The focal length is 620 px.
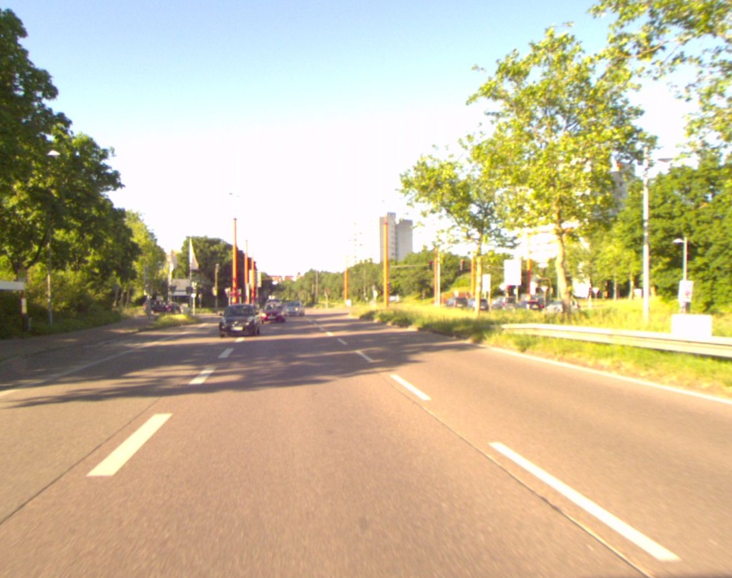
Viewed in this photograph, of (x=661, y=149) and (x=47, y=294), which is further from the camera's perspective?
(x=47, y=294)

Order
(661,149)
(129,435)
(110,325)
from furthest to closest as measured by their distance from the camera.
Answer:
1. (110,325)
2. (661,149)
3. (129,435)

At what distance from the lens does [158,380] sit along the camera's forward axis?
42.7 ft

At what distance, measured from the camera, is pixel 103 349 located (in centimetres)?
2217

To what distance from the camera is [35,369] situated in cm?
1575

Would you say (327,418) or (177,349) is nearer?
(327,418)

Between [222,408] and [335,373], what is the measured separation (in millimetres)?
4284

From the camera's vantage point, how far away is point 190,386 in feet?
40.0

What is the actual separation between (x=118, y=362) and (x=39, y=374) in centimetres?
265

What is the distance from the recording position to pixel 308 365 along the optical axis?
611 inches

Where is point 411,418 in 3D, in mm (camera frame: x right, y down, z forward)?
(557, 1827, 8846)

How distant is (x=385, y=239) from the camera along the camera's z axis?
72423 millimetres

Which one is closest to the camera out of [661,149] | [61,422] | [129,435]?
[129,435]

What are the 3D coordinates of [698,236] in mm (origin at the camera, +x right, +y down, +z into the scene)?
(24917, -3930, 51959)

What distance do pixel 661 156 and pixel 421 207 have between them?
16.4m

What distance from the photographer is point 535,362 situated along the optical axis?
49.6 feet

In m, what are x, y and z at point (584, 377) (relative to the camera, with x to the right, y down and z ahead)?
(4.04, 1.72, 12.53)

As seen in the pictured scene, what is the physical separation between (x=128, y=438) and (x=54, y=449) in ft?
3.11

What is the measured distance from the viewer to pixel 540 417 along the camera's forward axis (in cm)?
884

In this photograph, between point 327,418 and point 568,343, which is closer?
point 327,418

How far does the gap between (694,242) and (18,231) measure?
190ft

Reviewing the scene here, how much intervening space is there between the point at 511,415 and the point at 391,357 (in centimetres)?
794

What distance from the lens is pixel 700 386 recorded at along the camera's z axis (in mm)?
10473
